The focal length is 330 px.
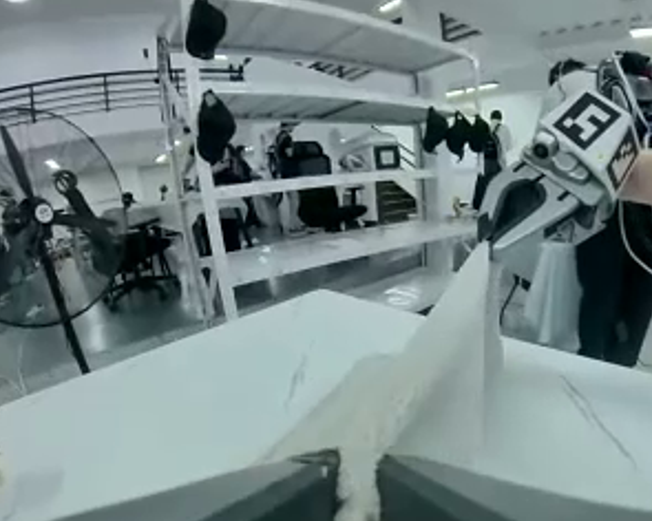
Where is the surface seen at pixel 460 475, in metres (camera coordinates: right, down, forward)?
(0.037, 0.060, 0.077)

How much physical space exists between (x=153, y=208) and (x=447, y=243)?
2.439 m

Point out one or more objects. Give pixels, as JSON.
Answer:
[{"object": "towel", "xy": [436, 367]}]

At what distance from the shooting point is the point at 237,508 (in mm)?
63

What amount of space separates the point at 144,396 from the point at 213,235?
3.199 feet

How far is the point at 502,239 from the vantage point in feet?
0.993

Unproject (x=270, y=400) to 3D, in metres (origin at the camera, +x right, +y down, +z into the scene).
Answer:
(-0.070, 0.171, 0.385)

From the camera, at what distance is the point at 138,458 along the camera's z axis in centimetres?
29.8

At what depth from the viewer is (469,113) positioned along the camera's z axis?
2.164 meters

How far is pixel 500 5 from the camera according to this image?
2.806m

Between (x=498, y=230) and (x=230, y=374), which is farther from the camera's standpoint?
(x=230, y=374)

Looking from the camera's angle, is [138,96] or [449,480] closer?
[449,480]

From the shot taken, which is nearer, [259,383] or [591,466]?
[591,466]

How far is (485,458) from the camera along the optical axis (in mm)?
250

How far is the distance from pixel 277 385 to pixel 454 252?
9.157ft

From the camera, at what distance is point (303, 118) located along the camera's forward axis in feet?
6.910

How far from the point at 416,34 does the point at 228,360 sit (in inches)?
83.69

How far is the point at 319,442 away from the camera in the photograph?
0.290 metres
